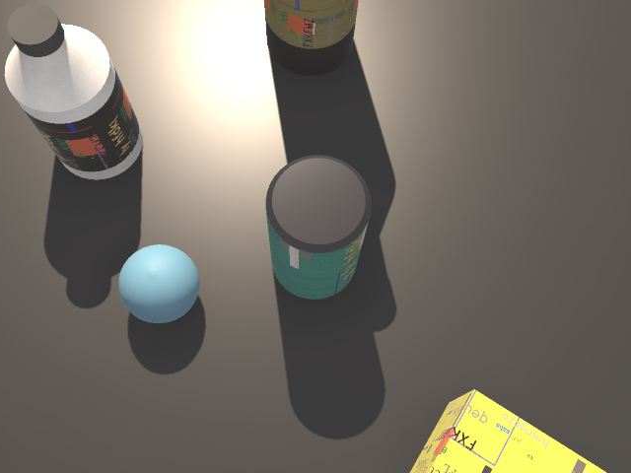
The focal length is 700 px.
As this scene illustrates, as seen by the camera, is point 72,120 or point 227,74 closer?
point 72,120

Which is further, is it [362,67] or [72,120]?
[362,67]

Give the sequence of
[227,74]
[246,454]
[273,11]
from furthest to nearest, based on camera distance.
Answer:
[227,74], [273,11], [246,454]

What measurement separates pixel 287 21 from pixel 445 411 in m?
0.317

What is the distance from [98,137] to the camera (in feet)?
1.660

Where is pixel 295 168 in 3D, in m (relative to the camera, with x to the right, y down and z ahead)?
(-0.013, -0.043, 0.438)

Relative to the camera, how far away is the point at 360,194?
1.419 ft

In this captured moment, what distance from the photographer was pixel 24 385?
0.508 meters

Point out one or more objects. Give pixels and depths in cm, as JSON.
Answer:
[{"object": "bottle", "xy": [71, 94], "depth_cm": 45.8}, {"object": "ball", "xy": [159, 284], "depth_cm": 47.9}, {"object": "can", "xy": [316, 225], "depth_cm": 42.5}]

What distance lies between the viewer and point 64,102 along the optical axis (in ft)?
1.509

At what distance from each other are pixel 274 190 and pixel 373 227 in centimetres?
14.5

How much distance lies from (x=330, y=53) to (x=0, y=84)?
27.6cm

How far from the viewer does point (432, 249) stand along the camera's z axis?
551 millimetres

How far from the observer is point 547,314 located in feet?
1.756

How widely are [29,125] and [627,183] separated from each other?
49.8 centimetres

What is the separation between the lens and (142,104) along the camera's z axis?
587 millimetres

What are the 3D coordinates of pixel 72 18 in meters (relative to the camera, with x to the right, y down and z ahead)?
(-0.211, -0.190, 0.614)

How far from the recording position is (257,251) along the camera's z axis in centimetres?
54.7
